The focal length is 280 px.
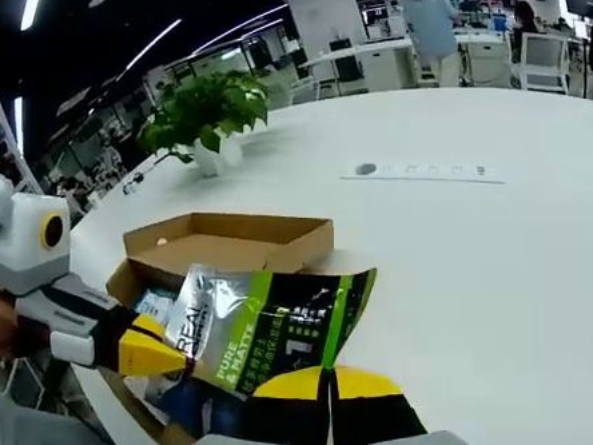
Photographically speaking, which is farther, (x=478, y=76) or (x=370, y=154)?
(x=478, y=76)

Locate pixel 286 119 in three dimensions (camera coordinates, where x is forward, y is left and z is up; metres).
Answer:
(0.998, 0.043, 0.381)

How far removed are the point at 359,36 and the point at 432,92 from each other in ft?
16.474

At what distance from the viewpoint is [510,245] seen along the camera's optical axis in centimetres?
26.5

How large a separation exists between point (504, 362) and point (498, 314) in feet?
0.173

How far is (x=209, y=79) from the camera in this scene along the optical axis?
628mm

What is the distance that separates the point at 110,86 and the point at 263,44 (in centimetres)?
361.1

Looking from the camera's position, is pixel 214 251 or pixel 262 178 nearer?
pixel 214 251

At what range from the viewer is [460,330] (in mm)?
221

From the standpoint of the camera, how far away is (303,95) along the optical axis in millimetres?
3062

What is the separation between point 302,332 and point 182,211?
2.066 feet

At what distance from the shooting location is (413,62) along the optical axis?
106.24 inches

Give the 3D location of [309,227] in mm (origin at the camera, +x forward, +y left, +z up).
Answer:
(370, -17, -7)

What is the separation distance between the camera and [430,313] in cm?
24.9

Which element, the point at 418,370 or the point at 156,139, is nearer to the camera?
the point at 418,370

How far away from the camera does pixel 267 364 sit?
13.7 centimetres

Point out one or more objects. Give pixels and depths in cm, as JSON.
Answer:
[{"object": "open box", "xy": [226, 249], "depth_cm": 40.6}, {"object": "pouch", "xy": [266, 329], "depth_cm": 14.8}, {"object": "bare white table", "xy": [540, 275], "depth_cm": 21.8}]

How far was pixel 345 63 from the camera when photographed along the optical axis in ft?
13.765
